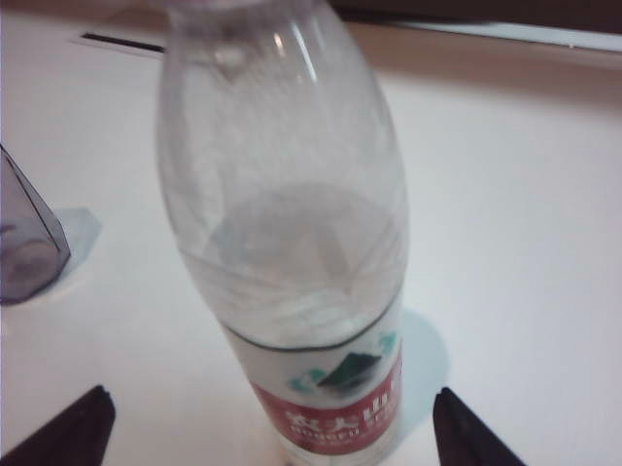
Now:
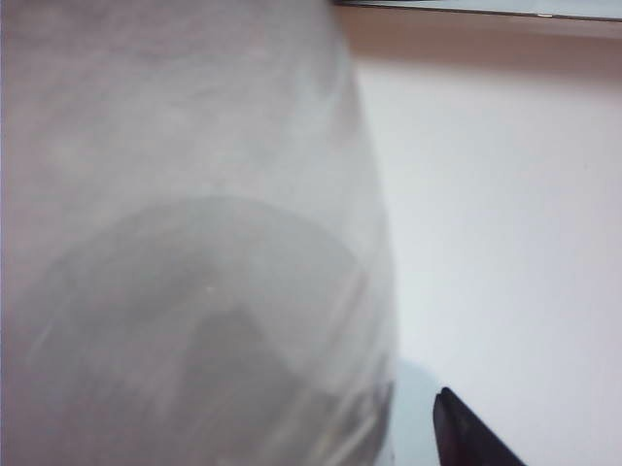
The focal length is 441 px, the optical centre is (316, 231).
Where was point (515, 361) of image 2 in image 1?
[518, 318]
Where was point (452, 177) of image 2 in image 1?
[479, 179]
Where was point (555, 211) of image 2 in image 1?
[560, 210]
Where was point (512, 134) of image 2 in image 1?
[531, 147]
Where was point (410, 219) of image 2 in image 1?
[443, 211]
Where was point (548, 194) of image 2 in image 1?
[556, 197]
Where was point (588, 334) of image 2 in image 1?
[576, 303]
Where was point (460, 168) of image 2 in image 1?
[486, 172]
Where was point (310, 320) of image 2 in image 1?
[362, 282]
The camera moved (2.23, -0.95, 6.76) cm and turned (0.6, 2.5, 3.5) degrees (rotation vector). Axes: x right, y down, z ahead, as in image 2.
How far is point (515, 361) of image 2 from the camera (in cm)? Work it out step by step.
Match in image 1: (518, 318)
Lens distortion: small
Corrected for the turn = (518, 318) rotated by (-0.6, -2.5, -3.5) degrees = (500, 309)
Parallax in y = 309 - 361 = -52 px
Pixels from centre = 309 - 231 = 78 px
Depth = (focal length · move down - pixels from centre · move ahead) / parallax = (441 · (-0.95) - 78 · 6.76) / (-52) = (-418.95 - 527.28) / (-52) = -946.23 / (-52) = 18.2 cm
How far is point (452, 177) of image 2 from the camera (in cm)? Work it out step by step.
Match in image 1: (479, 179)
Lens distortion: small
Corrected for the turn = (479, 179) rotated by (-0.6, -2.5, -3.5) degrees = (454, 175)
Parallax in x = 454 - 452 = 2 px, too small to triangulate
Depth ≈ 26.3 cm
